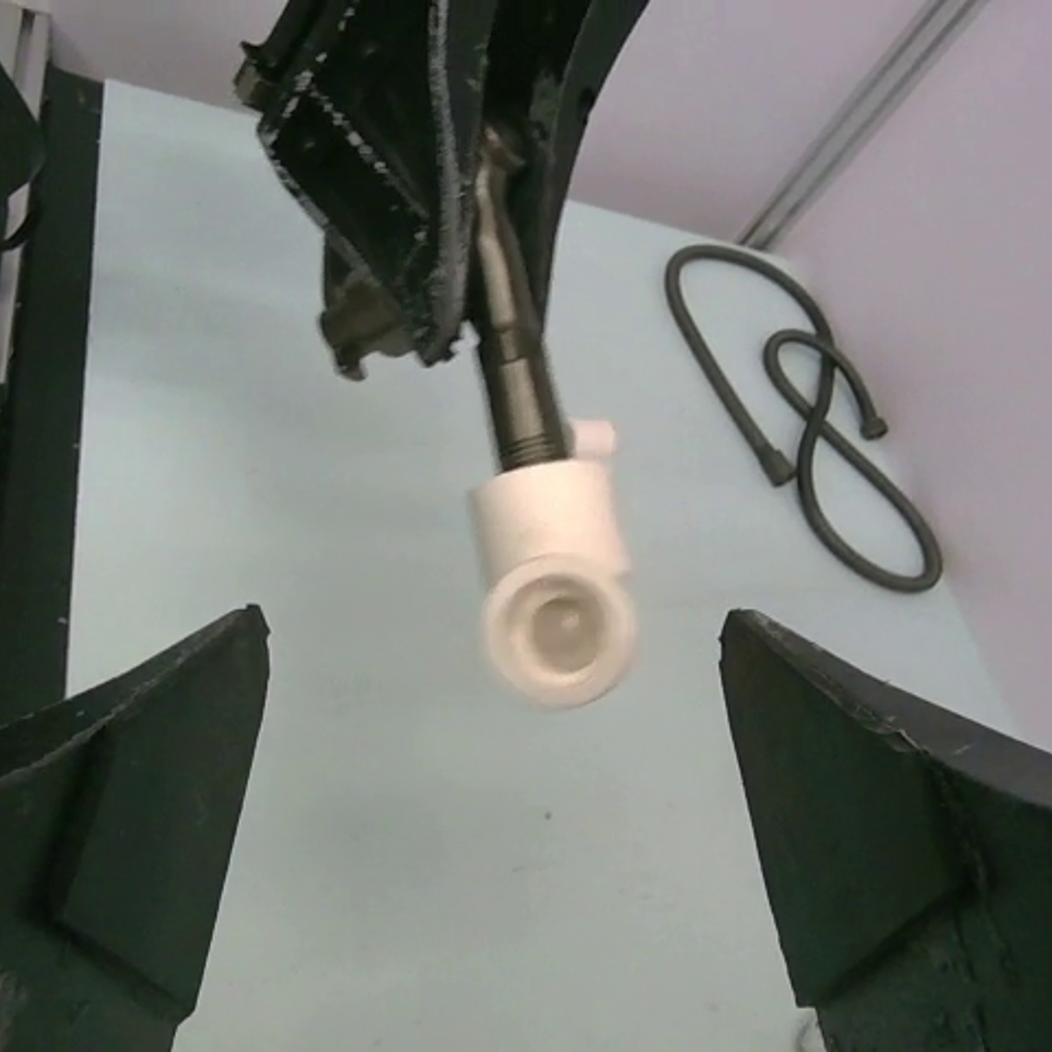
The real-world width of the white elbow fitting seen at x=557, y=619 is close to 3 centimetres.
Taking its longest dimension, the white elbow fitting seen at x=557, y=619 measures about 6 centimetres.
